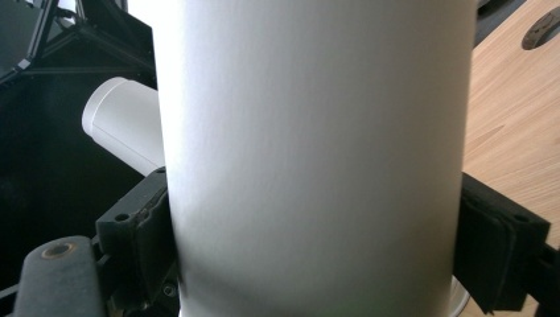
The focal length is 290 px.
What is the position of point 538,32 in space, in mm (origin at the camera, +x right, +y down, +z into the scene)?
(282, -137, 311)

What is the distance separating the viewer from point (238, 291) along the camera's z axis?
0.06 m

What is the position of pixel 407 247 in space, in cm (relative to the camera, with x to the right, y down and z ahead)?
(2.7, 1.9, 6.0)

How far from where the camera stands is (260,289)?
0.06 meters

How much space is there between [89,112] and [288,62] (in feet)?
0.77

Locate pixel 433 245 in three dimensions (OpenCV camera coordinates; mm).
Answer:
(34, 19, 63)

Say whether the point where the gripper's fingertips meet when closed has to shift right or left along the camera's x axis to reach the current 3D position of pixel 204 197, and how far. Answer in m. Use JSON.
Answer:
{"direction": "left", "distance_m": 0.025}

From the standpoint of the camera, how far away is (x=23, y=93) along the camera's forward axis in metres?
1.57

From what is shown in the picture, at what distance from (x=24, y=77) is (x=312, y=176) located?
2.12m

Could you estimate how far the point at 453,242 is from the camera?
7.0cm

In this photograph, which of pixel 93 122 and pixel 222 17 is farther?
pixel 93 122

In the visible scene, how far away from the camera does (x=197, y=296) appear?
0.231ft

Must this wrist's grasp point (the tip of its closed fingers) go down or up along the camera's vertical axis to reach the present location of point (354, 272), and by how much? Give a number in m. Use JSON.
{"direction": "down", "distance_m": 0.017}

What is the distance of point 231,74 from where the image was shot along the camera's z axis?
0.05 m

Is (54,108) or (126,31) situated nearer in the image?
(54,108)

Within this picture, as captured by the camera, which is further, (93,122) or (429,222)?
(93,122)

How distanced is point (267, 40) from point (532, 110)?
323 mm

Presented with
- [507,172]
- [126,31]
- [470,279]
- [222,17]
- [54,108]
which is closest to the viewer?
[222,17]

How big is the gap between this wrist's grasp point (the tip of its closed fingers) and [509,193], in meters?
0.23

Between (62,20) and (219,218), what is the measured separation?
2185 millimetres

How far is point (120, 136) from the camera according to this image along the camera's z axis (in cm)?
22.6

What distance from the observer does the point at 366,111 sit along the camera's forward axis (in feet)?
0.17

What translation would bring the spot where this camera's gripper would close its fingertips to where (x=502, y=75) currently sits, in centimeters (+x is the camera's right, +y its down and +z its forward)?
(24.8, -10.1, 21.6)

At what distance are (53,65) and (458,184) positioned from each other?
6.958 ft

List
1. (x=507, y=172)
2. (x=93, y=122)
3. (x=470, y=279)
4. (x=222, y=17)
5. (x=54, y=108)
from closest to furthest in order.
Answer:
1. (x=222, y=17)
2. (x=470, y=279)
3. (x=93, y=122)
4. (x=507, y=172)
5. (x=54, y=108)

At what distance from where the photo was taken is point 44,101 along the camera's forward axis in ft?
5.26

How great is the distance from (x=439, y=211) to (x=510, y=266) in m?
0.02
